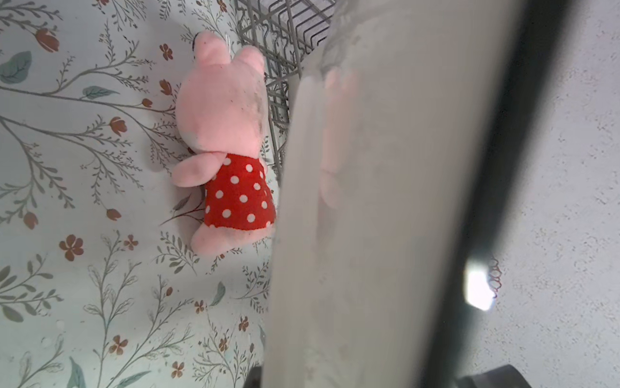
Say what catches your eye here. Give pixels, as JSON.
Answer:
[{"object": "plate", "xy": [382, 212]}]

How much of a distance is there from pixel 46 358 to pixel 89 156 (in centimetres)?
14.0

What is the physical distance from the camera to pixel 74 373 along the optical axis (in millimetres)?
215

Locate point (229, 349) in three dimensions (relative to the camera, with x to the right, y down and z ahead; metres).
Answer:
(-0.087, 0.156, 0.341)

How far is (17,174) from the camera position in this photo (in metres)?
0.21

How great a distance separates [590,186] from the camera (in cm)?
70.1

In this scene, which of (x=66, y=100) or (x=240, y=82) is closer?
(x=66, y=100)

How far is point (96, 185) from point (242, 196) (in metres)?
0.12

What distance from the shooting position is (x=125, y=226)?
26.7 cm

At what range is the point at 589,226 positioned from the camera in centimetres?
70.2

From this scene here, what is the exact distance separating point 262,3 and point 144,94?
313mm

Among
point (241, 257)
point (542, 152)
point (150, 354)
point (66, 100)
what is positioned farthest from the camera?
point (542, 152)

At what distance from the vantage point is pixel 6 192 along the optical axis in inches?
7.92

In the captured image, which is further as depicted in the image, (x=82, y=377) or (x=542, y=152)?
(x=542, y=152)

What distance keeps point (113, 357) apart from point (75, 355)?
28mm

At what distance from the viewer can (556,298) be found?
728mm

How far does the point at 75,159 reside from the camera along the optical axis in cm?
24.3

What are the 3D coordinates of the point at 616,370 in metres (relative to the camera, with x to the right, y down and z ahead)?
(0.613, 0.332, 0.684)
